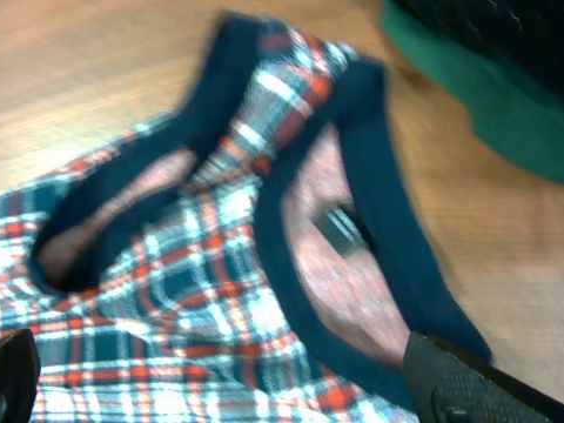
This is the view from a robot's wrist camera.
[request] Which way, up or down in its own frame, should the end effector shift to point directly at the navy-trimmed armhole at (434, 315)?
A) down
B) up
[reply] A
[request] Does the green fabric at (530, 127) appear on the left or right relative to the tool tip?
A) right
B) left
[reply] A
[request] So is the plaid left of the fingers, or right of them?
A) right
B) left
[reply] B
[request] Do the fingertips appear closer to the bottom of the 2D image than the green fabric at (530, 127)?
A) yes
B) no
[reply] A
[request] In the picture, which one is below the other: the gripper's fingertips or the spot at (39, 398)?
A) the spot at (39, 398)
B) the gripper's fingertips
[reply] A
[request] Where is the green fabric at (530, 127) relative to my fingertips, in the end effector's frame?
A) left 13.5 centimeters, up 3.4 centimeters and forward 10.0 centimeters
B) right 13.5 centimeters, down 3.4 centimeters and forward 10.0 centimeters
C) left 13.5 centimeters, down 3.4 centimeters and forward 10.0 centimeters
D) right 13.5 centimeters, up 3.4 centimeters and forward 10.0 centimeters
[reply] D
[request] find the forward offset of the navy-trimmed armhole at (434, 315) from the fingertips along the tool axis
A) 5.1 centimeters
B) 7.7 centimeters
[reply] B
